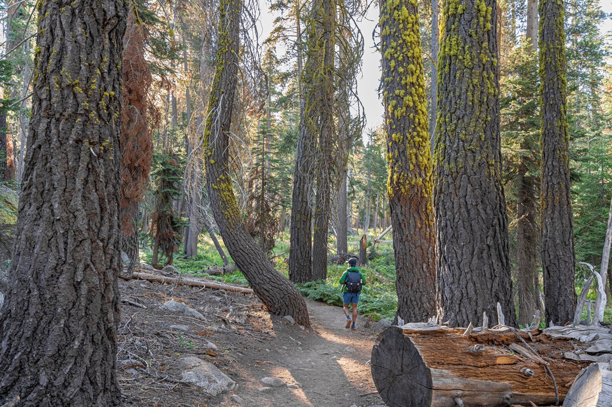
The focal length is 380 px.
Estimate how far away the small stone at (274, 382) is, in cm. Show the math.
Edge pixels: (261, 381), (284, 382)
True size ≈ 30.8 cm
Size in the image = sqrt((284 - 261)^2 + (382 - 381)^2) = 23 px
Depth = focal length * true size / size in the image = 380 * 30.8 / 23 = 508.9 cm
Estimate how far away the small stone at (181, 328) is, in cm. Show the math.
Edge pixels: (169, 326), (190, 328)
True size ≈ 31.7 cm
Size in the image = sqrt((190 - 169)^2 + (328 - 326)^2) = 21 px
Depth = focal length * true size / size in the image = 380 * 31.7 / 21 = 573.6 cm
